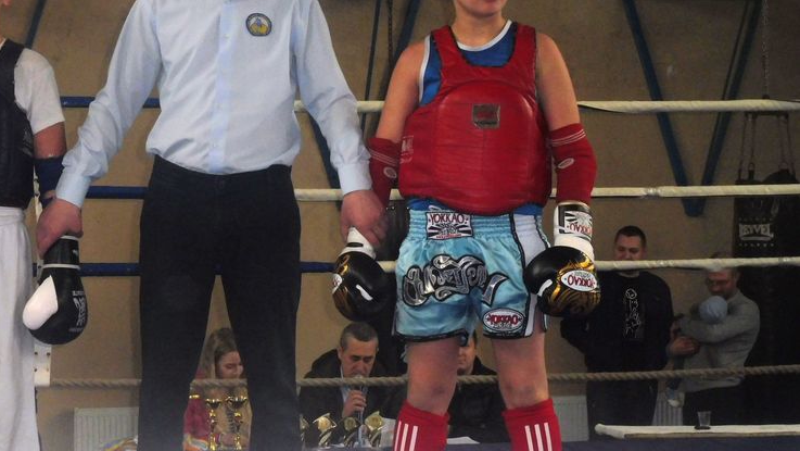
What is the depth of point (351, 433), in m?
7.87
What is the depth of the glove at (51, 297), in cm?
453.0
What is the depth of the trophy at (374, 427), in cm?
790.0
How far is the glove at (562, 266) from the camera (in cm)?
440.0
